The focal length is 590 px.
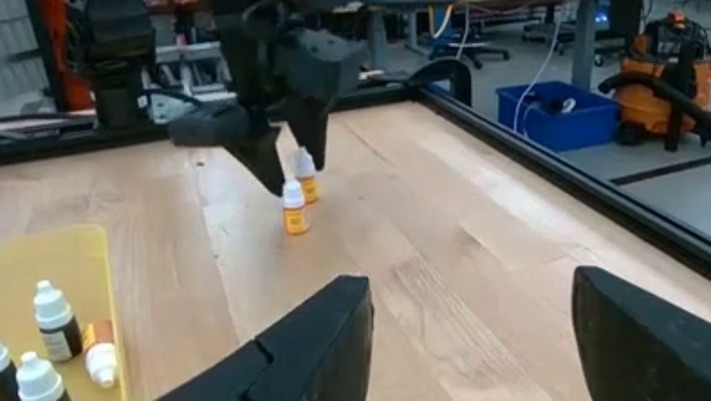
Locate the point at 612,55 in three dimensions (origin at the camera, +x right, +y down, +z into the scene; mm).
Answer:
(1709, -965, 3702)

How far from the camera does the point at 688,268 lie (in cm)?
38.0

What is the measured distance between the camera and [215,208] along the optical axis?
52.9cm

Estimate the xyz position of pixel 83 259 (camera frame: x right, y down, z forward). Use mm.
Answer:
(-159, 34, 365)

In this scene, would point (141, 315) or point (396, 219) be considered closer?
point (141, 315)

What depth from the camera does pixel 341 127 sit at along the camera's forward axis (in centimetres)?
71.2

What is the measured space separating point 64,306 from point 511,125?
2731mm

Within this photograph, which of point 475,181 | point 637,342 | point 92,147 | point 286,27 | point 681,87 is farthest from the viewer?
point 681,87

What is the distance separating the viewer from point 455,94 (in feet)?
2.66

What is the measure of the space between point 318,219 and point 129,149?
30.6 centimetres

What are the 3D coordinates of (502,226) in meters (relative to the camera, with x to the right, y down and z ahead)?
(0.118, 0.021, 0.456)

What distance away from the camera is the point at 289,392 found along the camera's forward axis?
0.205 feet

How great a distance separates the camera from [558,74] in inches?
135.56

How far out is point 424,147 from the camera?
629 mm

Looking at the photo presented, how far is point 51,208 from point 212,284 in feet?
0.75

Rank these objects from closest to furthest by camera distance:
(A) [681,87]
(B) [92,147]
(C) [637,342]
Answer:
(C) [637,342] → (B) [92,147] → (A) [681,87]

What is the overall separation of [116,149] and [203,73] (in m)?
1.79

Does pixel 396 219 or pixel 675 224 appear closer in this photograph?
pixel 675 224

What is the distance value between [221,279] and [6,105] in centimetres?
289.1

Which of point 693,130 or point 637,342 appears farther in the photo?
point 693,130

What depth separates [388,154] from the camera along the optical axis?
24.40 inches

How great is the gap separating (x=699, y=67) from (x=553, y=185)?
2.56 m

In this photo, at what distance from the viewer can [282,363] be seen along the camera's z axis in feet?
0.23
